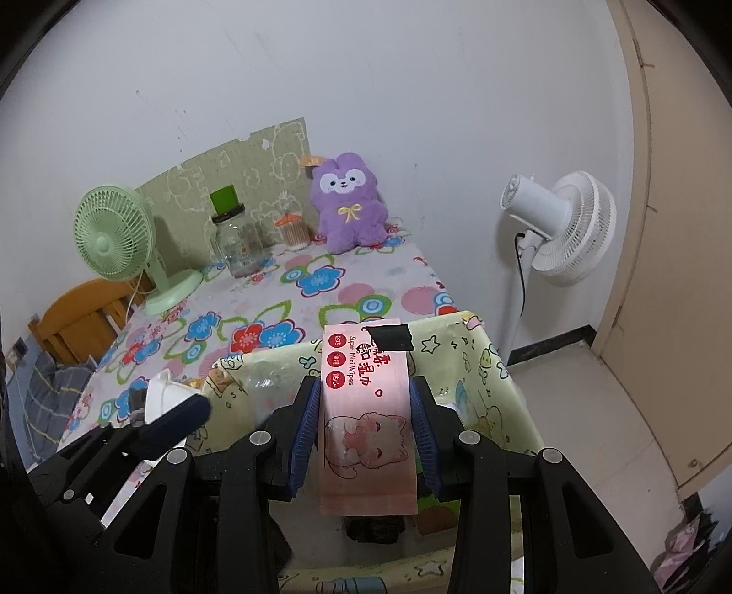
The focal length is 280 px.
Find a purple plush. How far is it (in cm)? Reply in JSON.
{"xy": [344, 197], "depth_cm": 50.0}
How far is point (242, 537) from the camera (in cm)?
4.1
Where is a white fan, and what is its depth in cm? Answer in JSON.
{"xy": [570, 221], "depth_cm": 46.0}
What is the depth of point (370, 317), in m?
0.359
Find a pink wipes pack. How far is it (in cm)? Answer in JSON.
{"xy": [364, 430], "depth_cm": 10.9}
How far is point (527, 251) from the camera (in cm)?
56.4
